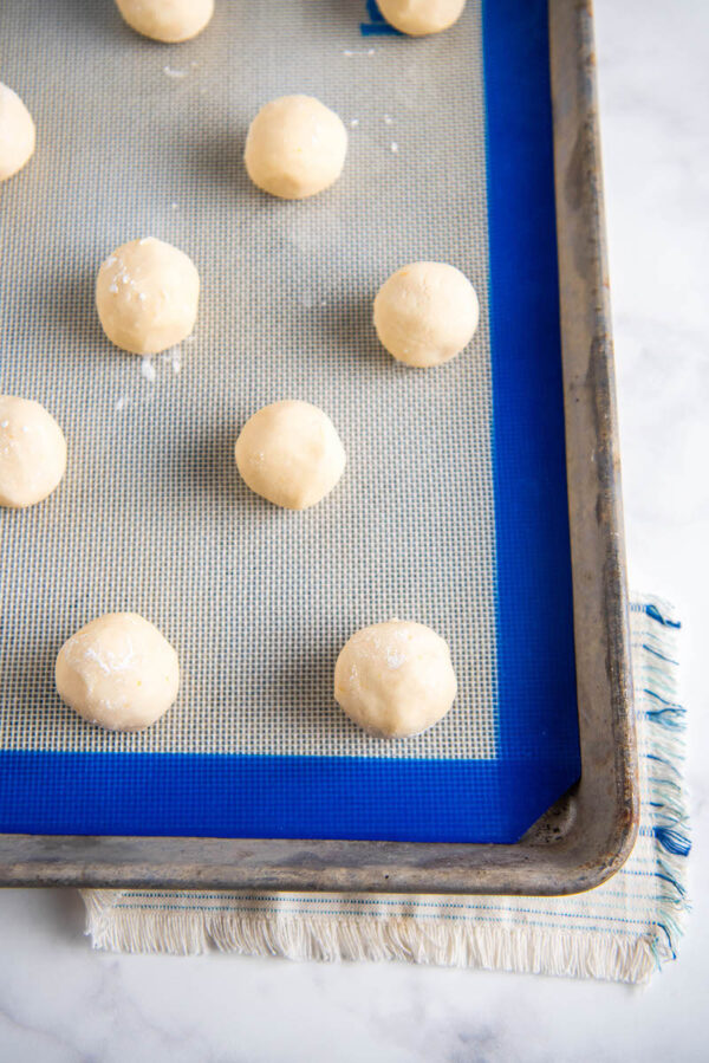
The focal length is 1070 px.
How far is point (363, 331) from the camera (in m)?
0.33
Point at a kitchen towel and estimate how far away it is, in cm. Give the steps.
Pixel: (466, 924)
Opposite edges: (97, 947), (688, 824)
Apparent size = √((688 − 97)² + (947 − 824)²) = 604 px
Actual size ≈ 17.8 cm
Distance from the camera = focal length × actual size / apparent size = 1070 × 17.8 / 604 = 31.5 cm
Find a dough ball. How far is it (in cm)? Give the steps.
Pixel: (118, 672)
Opposite edges: (58, 656), (177, 687)
Apparent size = √((177 − 58)² + (687 − 656)²) = 123 px
Actual size ≈ 3.4 cm
Distance from the camera = focal length × actual size / apparent size = 1070 × 3.4 / 123 = 29.6 cm
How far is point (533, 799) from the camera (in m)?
0.30
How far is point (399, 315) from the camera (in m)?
0.31
